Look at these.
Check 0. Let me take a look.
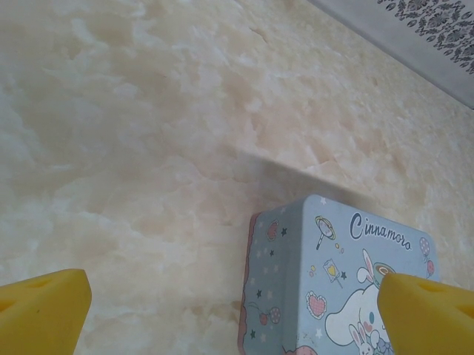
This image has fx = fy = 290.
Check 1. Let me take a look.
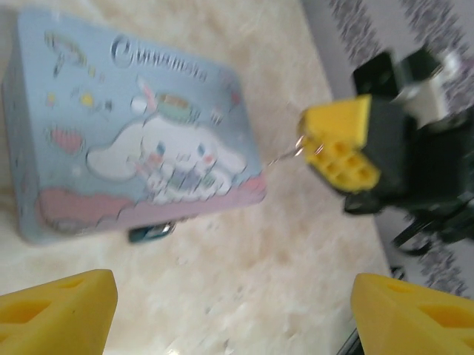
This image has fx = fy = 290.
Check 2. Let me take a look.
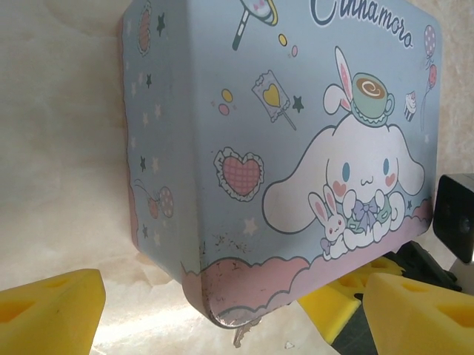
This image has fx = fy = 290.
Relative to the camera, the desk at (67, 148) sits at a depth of 12.9 centimeters.
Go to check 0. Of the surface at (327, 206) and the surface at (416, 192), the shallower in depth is the surface at (327, 206).
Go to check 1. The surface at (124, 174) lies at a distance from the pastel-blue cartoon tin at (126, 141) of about 2.1 centimeters.
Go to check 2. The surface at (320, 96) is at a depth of 11.0 centimeters.
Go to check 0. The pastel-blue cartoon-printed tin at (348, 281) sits 21.5 centimeters from the camera.
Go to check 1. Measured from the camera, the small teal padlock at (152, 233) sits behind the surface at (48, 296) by 14.9 centimeters.
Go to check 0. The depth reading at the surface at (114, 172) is 22.6 centimeters.
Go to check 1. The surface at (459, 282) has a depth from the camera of 58.7 centimeters.
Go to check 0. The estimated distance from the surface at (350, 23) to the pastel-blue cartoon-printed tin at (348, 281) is 44.6 centimeters.
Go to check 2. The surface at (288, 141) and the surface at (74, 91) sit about 9.8 centimeters from each other.
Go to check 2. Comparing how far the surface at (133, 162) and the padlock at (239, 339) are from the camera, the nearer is the surface at (133, 162).
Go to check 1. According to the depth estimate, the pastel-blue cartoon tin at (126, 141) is 17.6 centimeters from the camera.
